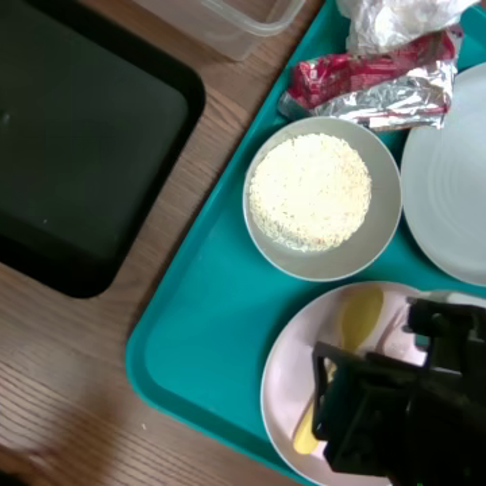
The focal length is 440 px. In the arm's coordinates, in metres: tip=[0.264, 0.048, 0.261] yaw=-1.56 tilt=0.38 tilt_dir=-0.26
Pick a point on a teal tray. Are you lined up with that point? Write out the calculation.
Teal tray: at (226, 301)
Spot straight below the gripper: (164, 254)
Error right in the picture ≈ 0.052 m
Error up in the picture ≈ -0.040 m
Picture right, in the arm's axes = (cos(yaw), sin(yaw)) = (cos(-1.56), sin(-1.56)) = (0.011, -1.000)
Picture up, in the arm's axes = (-sin(yaw), cos(yaw)) = (1.000, 0.011)
Move = error right * picture right + error up * picture up = 0.052 * (0.011, -1.000) + (-0.040) * (1.000, 0.011) = (-0.039, -0.052) m
New position = tip + move = (0.264, 0.048) + (-0.039, -0.052) = (0.225, -0.004) m
Length of the move = sqrt((-0.039)^2 + (-0.052)^2) = 0.065 m
Lined up (within 0.02 m)? 0.065 >= 0.02, so no
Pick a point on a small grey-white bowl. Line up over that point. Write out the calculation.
Small grey-white bowl: at (328, 265)
Spot straight below the gripper: (164, 254)
Error right in the picture ≈ 0.132 m
Error up in the picture ≈ -0.006 m
Picture right, in the arm's axes = (cos(yaw), sin(yaw)) = (cos(-1.56), sin(-1.56)) = (0.011, -1.000)
Picture up, in the arm's axes = (-sin(yaw), cos(yaw)) = (1.000, 0.011)
Move = error right * picture right + error up * picture up = 0.132 * (0.011, -1.000) + (-0.006) * (1.000, 0.011) = (-0.005, -0.132) m
New position = tip + move = (0.264, 0.048) + (-0.005, -0.132) = (0.259, -0.084) m
Length of the move = sqrt((-0.005)^2 + (-0.132)^2) = 0.132 m
Lined up before the move (within 0.02 m)? 0.132 >= 0.02, so no
